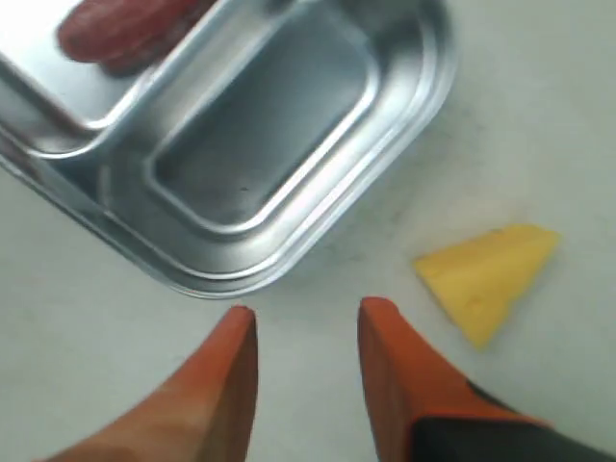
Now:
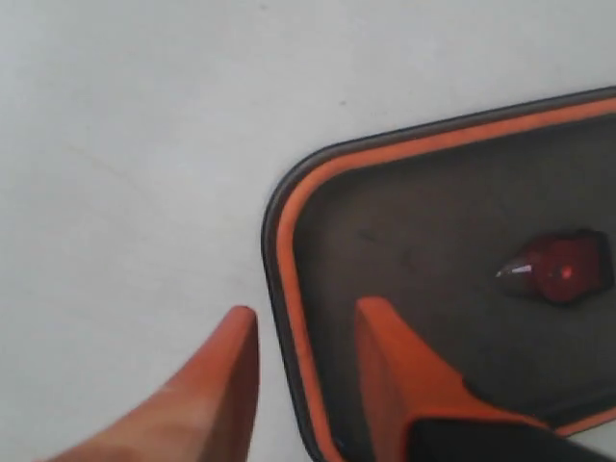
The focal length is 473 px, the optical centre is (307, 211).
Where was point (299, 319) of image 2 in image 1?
out of view
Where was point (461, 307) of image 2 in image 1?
out of view
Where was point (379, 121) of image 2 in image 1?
out of view
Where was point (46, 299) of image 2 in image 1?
out of view
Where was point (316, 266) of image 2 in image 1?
out of view
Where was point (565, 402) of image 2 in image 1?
out of view
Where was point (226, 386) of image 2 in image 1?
on the gripper
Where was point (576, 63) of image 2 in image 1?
out of view
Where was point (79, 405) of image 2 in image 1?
out of view
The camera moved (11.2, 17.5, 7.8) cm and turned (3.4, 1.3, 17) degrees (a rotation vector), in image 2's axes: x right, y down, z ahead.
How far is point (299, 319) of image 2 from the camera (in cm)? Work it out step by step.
Same point in image 1: out of view, so can't triangulate
Depth ≈ 19.2 cm
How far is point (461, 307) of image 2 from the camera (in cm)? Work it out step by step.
Same point in image 1: out of view, so can't triangulate
Depth ≈ 21.5 cm
